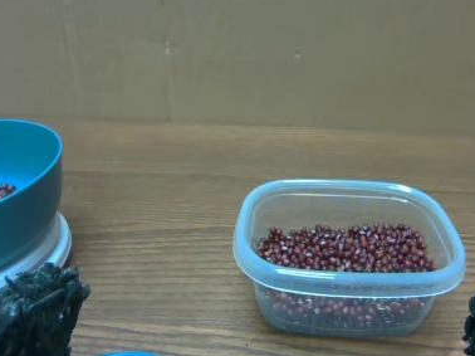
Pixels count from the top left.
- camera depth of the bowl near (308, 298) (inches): 10.3
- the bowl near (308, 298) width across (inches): 5.9
